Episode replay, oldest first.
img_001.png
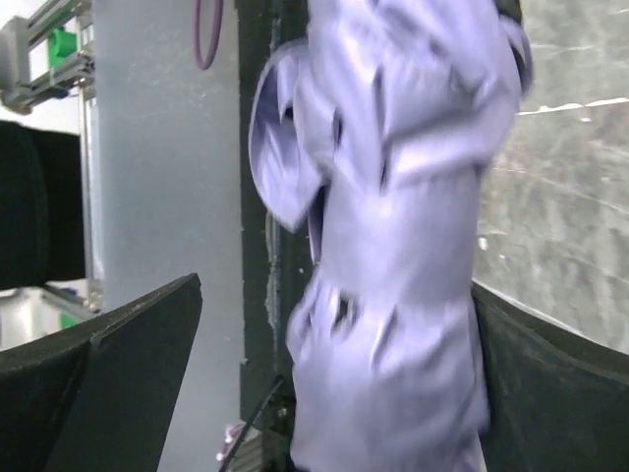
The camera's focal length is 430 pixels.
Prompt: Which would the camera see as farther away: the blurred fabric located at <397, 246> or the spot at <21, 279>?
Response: The spot at <21, 279>

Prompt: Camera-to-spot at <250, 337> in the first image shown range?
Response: Roughly 460 millimetres

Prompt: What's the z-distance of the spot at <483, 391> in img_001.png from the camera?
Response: Roughly 104 millimetres

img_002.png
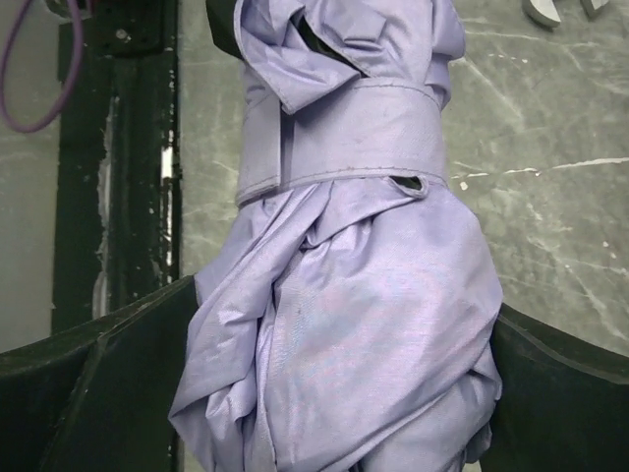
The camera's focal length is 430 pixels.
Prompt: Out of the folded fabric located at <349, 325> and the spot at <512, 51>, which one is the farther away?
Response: The spot at <512, 51>

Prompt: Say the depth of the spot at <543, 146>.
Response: Roughly 353 millimetres

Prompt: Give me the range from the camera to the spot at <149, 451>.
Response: Roughly 117 millimetres

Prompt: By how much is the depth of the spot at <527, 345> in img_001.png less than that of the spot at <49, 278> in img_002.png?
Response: 326 millimetres

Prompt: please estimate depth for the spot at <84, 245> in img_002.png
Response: Roughly 410 millimetres

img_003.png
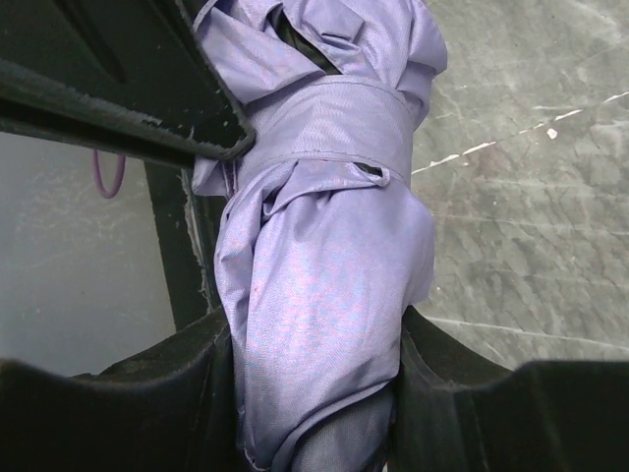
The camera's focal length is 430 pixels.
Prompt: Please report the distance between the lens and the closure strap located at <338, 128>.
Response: Roughly 109 millimetres

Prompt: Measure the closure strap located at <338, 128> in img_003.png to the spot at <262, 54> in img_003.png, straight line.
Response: Roughly 28 millimetres

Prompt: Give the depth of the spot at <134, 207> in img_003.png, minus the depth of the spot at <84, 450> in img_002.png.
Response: 400 millimetres

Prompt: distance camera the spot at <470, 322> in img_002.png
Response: Roughly 100 millimetres

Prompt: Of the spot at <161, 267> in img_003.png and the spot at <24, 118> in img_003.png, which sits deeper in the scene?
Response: The spot at <161, 267> in img_003.png

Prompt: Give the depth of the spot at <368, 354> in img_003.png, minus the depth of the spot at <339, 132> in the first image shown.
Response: -21 millimetres

